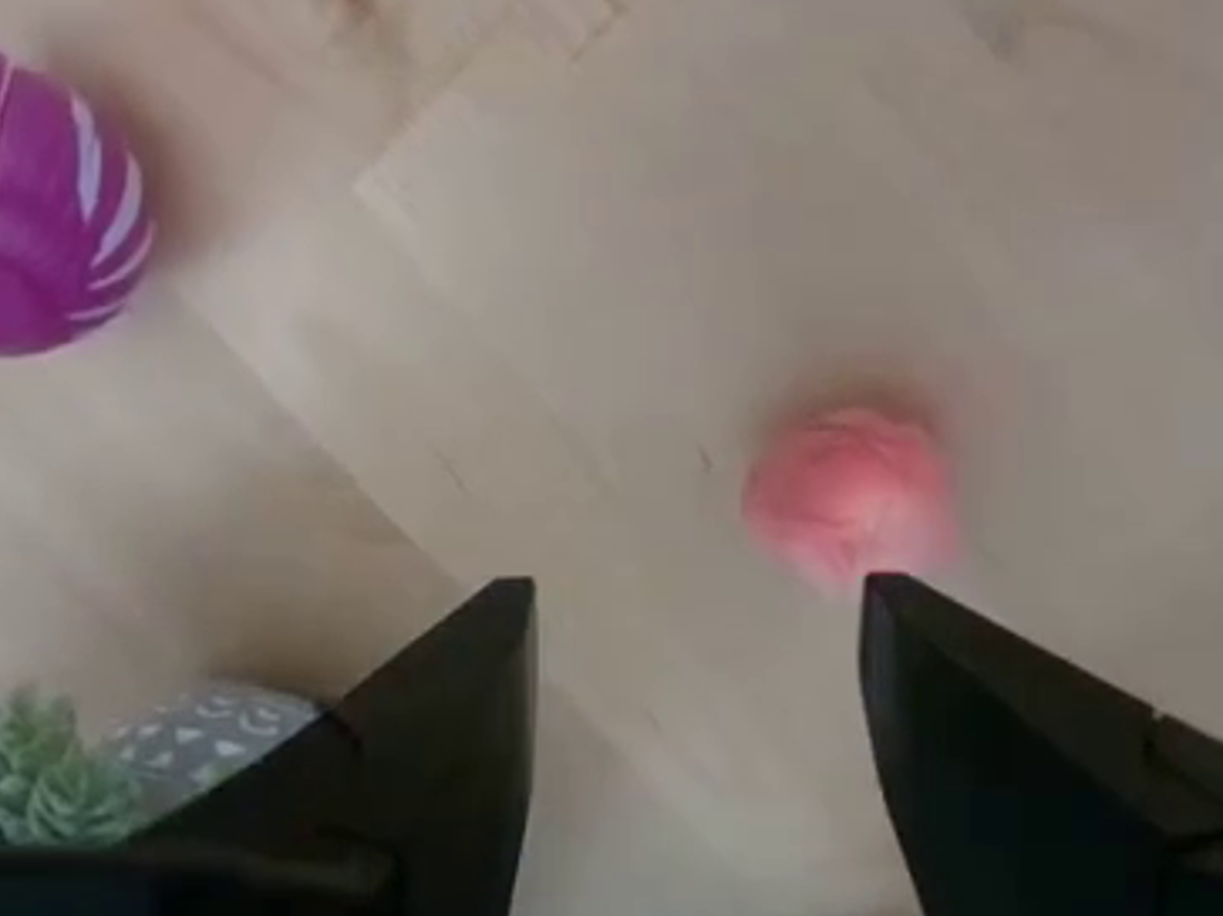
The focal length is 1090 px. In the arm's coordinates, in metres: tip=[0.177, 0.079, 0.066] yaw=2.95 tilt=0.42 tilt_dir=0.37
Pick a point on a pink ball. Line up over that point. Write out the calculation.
Pink ball: pixel (847, 493)
Going straight down, the gripper lands at: (833, 309)
Error right in the image: about 0.008 m
Error up in the image: about -0.021 m
Image right, in the arm's axes = (cos(yaw), sin(yaw)) = (cos(2.95), sin(2.95)) = (-0.982, 0.190)
Image up, in the arm's axes = (-sin(yaw), cos(yaw)) = (-0.190, -0.982)
Move = error right * image right + error up * image up = 0.008 * (-0.982, 0.190) + (-0.021) * (-0.190, -0.982) = (-0.004, 0.022) m
Target = tip + move = (0.177, 0.079) + (-0.004, 0.022) = (0.173, 0.101) m
Length of the move = sqrt((-0.004)^2 + 0.022^2) = 0.022 m
Already lined up (within 0.02 m)? 0.022 >= 0.02, so no
